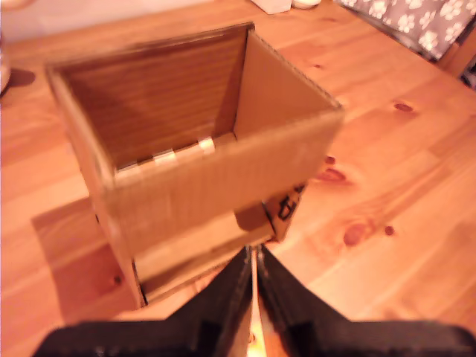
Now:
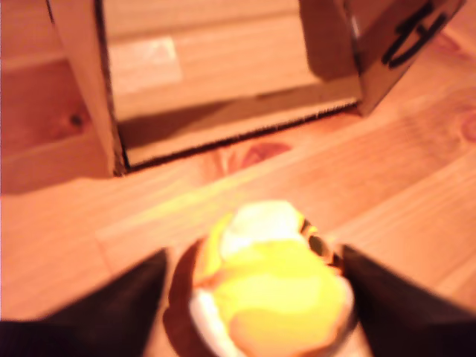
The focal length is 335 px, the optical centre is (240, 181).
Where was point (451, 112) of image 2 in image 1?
[337, 227]
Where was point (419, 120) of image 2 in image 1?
[315, 238]
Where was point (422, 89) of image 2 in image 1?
[317, 215]
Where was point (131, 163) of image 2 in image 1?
[148, 300]
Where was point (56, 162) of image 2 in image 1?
[110, 306]
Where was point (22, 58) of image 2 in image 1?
[85, 247]
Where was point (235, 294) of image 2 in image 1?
out of view
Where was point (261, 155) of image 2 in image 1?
hidden
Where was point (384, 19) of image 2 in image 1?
[273, 197]
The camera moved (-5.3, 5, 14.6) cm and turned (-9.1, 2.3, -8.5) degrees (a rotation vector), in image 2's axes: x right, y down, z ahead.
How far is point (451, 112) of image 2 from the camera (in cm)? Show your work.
Same point in image 1: (337, 227)
Lens distortion: small
Without the rotation = (337, 227) rotated by (9.1, -2.3, 8.5) degrees = (318, 186)
Shift in x = 318 − 451 = -133 px
Pixels from centre = 318 − 240 = 78 px
Depth = (focal length × move right − pixels from centre × move ahead) / shift = (335 × (-5.3) − 78 × 14.6) / (-133) = (-1775.5 − 1138.8) / (-133) = -2914.3 / (-133) = 21.9 cm
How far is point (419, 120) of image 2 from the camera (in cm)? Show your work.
Same point in image 1: (315, 238)
Lens distortion: small
Without the rotation = (315, 238) rotated by (9.1, -2.3, 8.5) degrees = (295, 193)
Shift in x = 295 − 419 = -124 px
Pixels from centre = 295 − 240 = 55 px
Depth = (focal length × move right − pixels from centre × move ahead) / shift = (335 × (-5.3) − 55 × 14.6) / (-124) = (-1775.5 − 803) / (-124) = -2578.5 / (-124) = 20.8 cm
